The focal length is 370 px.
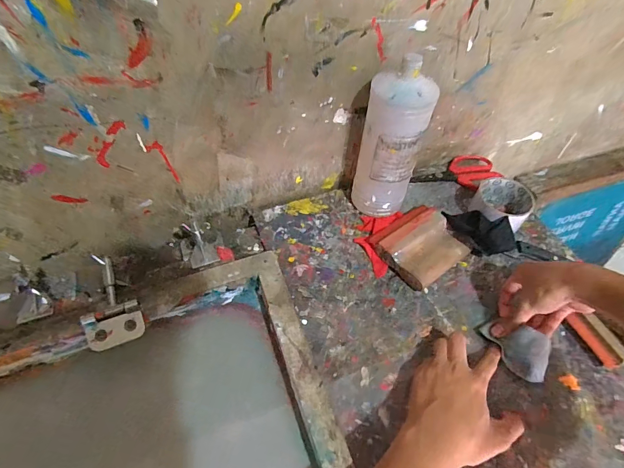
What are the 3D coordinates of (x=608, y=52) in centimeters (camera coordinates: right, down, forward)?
(48.3, -29.6, 60.5)

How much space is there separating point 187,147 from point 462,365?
16.36 inches

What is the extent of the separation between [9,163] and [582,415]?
692 millimetres

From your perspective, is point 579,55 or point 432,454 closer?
point 432,454

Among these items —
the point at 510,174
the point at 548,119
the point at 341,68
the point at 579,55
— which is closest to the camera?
the point at 341,68

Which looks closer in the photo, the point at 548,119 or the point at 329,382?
the point at 329,382

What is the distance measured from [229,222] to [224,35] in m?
0.284

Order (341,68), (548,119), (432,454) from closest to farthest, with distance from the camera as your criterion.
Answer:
(432,454), (341,68), (548,119)

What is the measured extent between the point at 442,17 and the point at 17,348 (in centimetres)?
63.5

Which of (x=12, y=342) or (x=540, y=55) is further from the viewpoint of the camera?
(x=540, y=55)

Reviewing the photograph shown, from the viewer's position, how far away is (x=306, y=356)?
41.1 centimetres

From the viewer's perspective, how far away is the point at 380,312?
0.491 meters

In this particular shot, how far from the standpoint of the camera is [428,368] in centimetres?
41.1

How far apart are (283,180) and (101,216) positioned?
10.13 inches

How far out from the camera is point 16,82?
34.6cm

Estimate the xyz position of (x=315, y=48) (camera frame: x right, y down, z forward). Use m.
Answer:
(0.004, -0.215, 0.431)

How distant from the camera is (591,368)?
0.456 metres

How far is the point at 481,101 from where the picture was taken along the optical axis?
1.951ft

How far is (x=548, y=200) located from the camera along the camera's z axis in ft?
2.522

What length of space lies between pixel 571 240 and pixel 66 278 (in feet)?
3.568

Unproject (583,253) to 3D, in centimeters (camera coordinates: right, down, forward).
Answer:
(73.4, 5.4, 100.2)

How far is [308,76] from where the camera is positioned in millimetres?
454

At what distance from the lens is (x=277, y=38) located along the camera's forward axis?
40.5 centimetres
